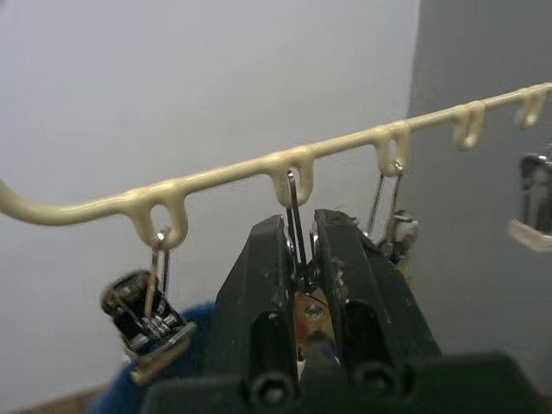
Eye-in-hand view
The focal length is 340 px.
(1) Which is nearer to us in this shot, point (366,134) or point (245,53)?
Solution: point (366,134)
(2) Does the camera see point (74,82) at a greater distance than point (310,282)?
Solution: Yes.
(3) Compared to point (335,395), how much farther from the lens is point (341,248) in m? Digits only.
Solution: 0.030
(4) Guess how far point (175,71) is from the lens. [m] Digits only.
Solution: 0.707
